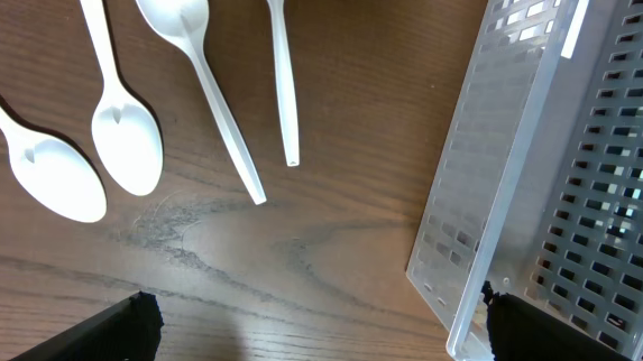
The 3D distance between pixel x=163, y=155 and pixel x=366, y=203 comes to 5.5 inches.
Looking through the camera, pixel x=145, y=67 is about 8.6 inches away.
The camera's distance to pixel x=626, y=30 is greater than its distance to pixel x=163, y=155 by 1.4 inches.
